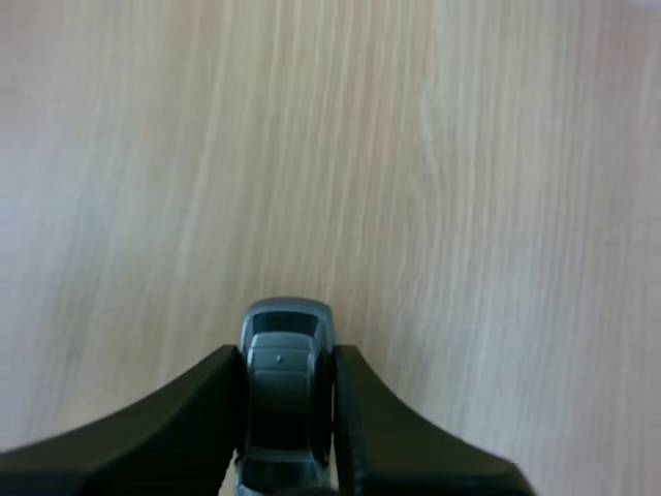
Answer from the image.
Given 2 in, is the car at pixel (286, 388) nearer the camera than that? No
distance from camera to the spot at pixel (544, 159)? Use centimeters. Roughly 15 cm
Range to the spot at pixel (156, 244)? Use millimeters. Roughly 144 mm
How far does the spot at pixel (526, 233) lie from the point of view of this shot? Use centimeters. Roughly 15 cm
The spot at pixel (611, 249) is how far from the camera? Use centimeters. Roughly 15 cm
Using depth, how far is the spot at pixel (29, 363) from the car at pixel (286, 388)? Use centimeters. Roughly 10 cm
